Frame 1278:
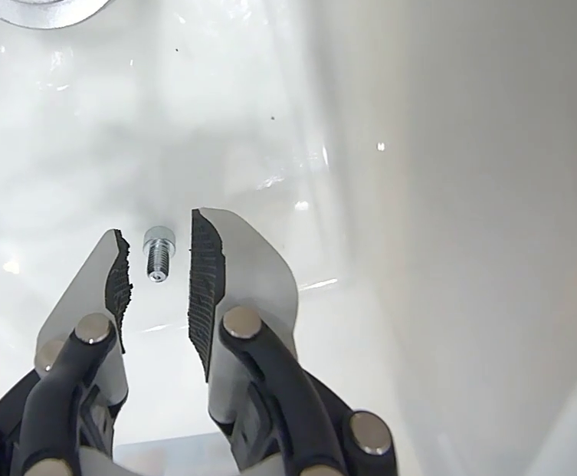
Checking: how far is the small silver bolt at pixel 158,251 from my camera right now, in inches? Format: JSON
{"result_in": 5.0}
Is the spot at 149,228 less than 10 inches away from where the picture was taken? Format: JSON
{"result": true}
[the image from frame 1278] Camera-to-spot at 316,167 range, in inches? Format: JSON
{"result_in": 5.2}
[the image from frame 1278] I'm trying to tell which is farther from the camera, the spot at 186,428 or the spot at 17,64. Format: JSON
{"result": "spot at 186,428"}
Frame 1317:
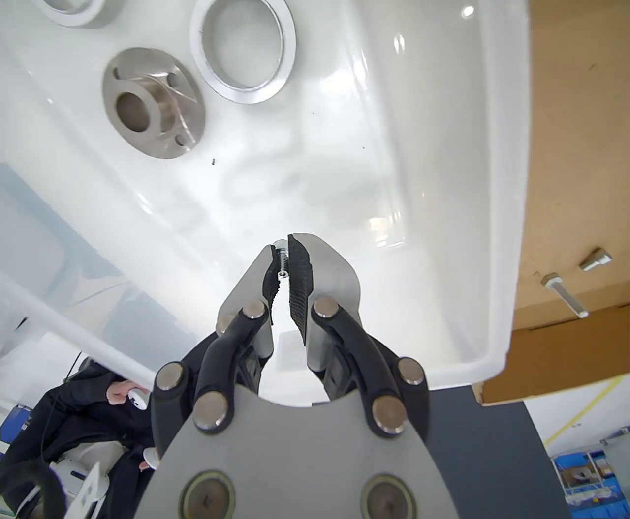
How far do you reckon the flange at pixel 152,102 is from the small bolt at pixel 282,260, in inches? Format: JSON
{"result_in": 3.9}
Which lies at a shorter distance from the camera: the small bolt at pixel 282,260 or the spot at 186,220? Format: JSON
{"result": "small bolt at pixel 282,260"}
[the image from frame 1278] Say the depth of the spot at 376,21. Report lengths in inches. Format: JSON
{"result_in": 4.0}
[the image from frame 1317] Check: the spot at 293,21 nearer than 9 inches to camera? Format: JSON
{"result": true}
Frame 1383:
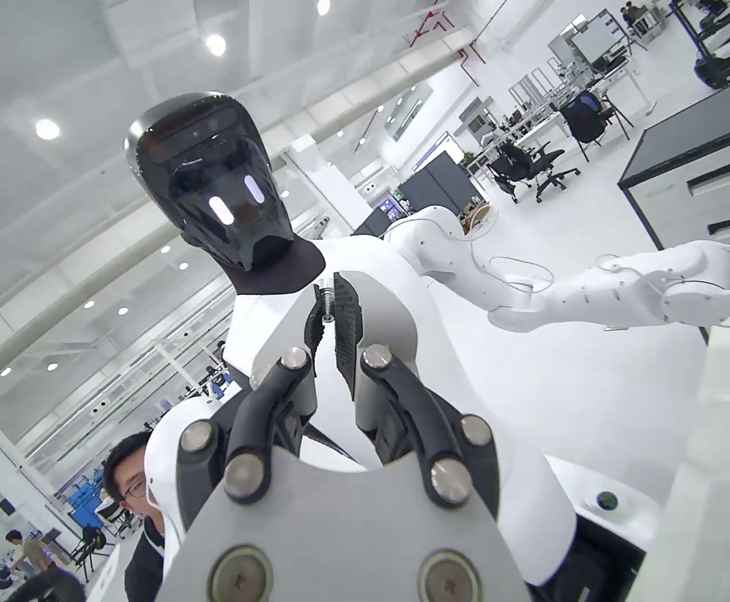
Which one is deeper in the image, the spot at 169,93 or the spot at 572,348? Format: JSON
{"result": "spot at 169,93"}
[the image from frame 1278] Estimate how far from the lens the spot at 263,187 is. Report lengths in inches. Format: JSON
{"result_in": 5.2}
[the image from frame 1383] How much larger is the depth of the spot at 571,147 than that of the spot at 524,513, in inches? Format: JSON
{"result_in": 106.7}
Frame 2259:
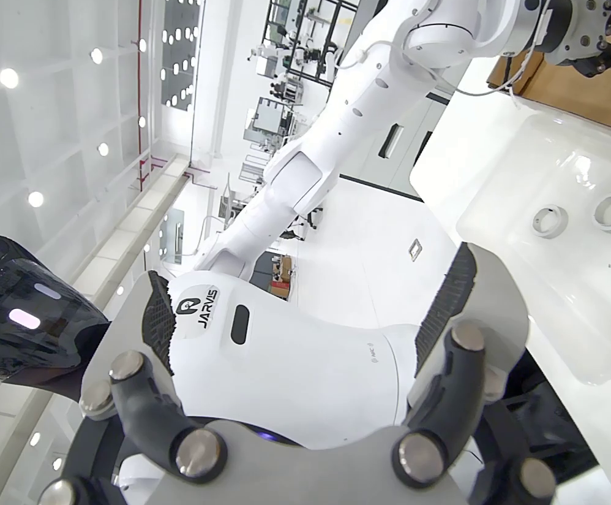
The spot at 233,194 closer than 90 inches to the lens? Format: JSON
{"result": false}
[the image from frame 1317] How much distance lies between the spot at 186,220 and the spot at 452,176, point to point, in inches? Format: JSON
{"result_in": 7.3}
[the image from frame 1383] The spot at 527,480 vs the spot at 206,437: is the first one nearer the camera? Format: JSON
{"result": false}
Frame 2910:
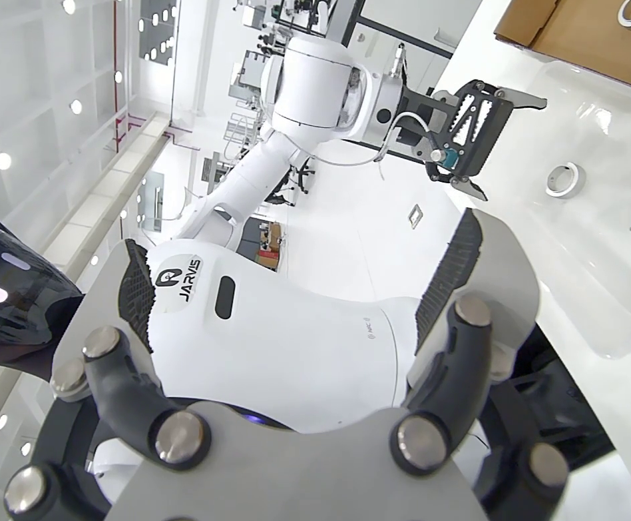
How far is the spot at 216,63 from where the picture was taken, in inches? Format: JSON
{"result_in": 187.6}
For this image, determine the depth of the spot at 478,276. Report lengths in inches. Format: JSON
{"result_in": 3.2}
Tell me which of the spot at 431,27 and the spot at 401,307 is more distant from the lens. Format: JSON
{"result": "spot at 431,27"}
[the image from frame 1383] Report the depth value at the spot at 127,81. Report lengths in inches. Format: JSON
{"result_in": 107.3}
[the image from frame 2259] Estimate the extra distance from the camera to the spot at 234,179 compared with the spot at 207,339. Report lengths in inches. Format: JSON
{"result_in": 215.0}
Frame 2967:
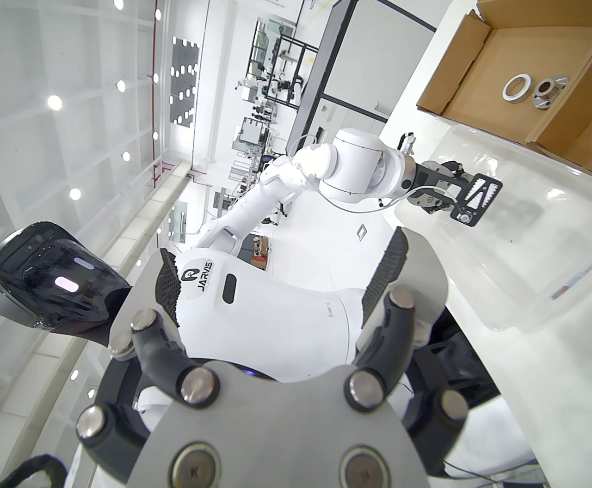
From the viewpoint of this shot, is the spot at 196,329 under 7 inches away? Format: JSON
{"result": false}
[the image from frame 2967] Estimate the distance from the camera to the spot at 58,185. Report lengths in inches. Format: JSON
{"result_in": 130.6}
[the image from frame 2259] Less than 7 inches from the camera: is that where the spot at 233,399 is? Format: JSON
{"result": false}
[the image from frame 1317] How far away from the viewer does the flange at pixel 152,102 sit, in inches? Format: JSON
{"result_in": 4.4}
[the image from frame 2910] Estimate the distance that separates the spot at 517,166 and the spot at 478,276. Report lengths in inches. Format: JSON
{"result_in": 21.2}
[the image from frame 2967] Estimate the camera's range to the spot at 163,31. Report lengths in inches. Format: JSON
{"result_in": 170.7}
